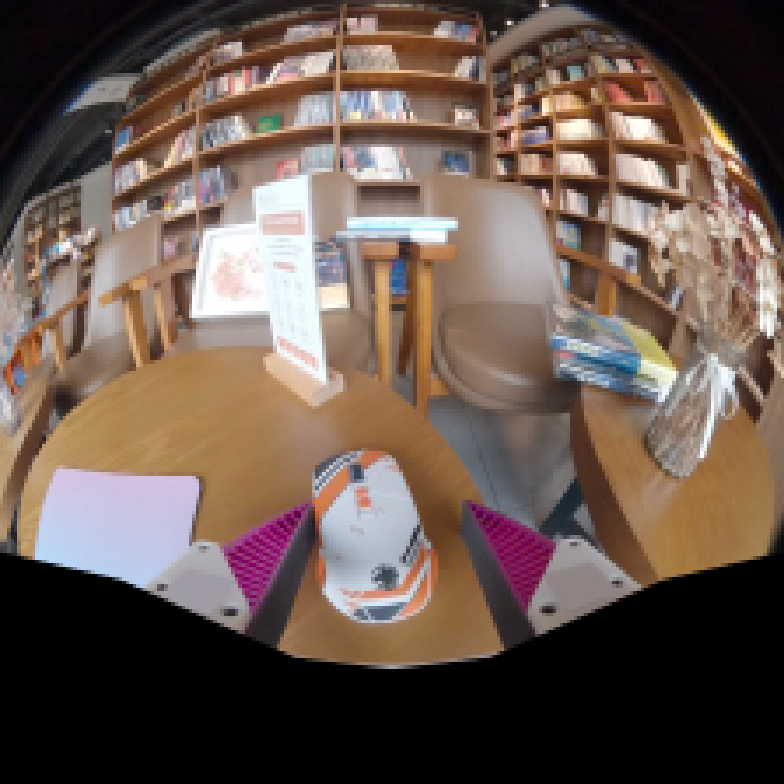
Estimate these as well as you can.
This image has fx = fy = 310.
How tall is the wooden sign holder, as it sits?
0.6 inches
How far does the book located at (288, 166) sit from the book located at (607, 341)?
75.7 inches
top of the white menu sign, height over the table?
7.9 inches
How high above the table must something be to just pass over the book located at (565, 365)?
1.1 inches
